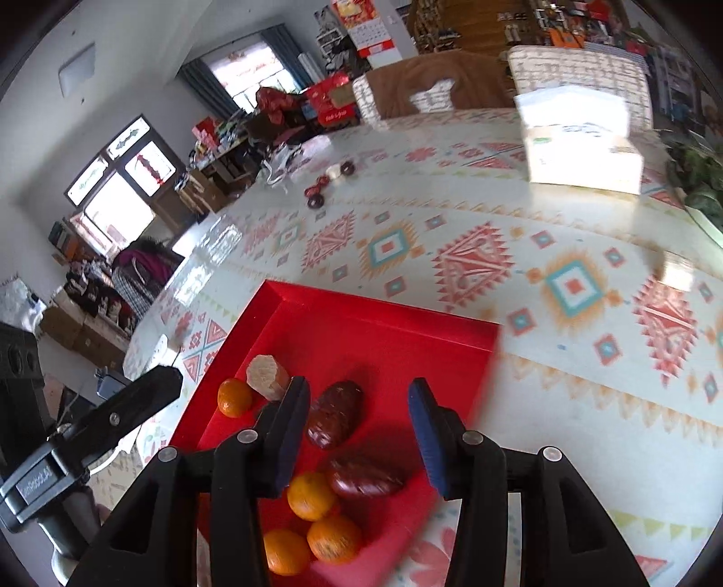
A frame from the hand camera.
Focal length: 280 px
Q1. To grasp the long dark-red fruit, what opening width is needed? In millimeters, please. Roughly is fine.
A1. 33 mm.

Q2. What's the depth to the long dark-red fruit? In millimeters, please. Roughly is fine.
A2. 172 mm.

